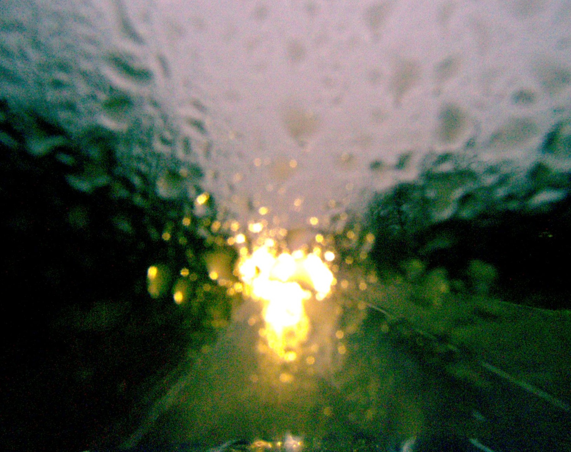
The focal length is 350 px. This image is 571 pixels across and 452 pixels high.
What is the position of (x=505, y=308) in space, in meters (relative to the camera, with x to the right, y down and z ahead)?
(6.37, 2.40, 9.83)

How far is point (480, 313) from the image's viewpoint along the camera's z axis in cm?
905

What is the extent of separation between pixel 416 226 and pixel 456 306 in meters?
31.8

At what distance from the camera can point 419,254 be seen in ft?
99.8

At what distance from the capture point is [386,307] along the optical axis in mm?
11011

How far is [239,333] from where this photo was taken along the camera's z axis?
25.9 ft

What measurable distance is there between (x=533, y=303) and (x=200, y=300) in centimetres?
1303

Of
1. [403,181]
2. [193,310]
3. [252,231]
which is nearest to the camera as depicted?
[252,231]

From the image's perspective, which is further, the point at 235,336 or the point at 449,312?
the point at 449,312

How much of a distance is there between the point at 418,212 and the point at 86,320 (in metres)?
44.2

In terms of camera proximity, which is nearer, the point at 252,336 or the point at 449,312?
the point at 252,336

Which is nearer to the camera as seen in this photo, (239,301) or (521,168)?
(239,301)

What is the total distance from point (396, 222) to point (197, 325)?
4334 centimetres

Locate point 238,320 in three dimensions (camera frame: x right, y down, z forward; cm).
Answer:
(-133, 266, 957)

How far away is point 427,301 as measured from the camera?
38.5ft

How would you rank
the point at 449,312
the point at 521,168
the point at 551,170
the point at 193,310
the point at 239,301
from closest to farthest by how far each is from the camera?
the point at 449,312 < the point at 193,310 < the point at 239,301 < the point at 551,170 < the point at 521,168

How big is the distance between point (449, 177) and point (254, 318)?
124 ft

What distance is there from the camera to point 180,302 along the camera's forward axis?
54.7 ft

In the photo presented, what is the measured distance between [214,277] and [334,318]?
24.0m

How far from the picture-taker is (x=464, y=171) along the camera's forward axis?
3787 centimetres

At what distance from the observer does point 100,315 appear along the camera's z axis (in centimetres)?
1120

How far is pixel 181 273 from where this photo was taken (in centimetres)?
2522

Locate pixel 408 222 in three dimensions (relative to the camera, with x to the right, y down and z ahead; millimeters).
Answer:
(17379, -259, 49304)
